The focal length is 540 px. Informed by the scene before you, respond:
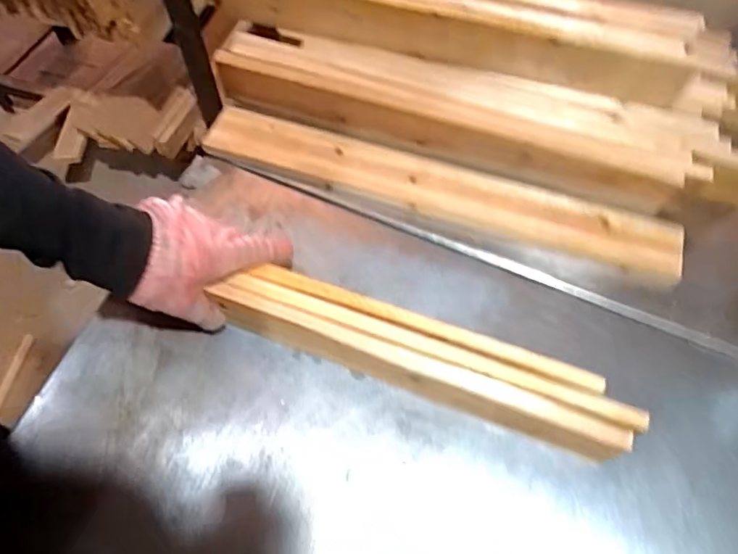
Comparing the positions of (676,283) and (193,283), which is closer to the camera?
(193,283)

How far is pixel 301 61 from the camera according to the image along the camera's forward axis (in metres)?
0.568

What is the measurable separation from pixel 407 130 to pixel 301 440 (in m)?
0.330

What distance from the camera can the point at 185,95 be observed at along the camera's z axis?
1317 millimetres

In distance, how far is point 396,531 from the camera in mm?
423

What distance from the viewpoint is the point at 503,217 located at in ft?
1.800

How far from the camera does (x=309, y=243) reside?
529 mm

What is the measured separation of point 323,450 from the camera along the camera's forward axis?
0.449 metres

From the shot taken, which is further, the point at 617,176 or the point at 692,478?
the point at 617,176

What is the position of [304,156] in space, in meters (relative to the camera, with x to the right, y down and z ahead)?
(-0.069, -0.128, 0.570)

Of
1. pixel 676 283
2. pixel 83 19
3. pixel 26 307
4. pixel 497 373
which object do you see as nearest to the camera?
pixel 497 373

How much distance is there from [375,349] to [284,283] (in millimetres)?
94

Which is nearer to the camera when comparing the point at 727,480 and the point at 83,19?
the point at 727,480

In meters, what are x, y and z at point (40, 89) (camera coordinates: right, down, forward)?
(-0.872, -0.497, 1.422)

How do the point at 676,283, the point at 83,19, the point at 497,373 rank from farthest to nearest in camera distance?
the point at 83,19
the point at 676,283
the point at 497,373

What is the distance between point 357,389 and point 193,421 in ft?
0.472

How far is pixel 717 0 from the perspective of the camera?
0.760 meters

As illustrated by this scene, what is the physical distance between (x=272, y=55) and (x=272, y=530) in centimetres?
46.3

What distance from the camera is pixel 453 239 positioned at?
1.798 ft

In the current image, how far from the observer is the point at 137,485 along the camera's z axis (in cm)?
43.4

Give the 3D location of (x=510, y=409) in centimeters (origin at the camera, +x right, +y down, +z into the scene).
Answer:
(10.9, 10.2, 41.3)

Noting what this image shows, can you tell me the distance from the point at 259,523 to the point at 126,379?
0.559ft

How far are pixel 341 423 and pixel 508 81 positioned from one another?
38.7cm
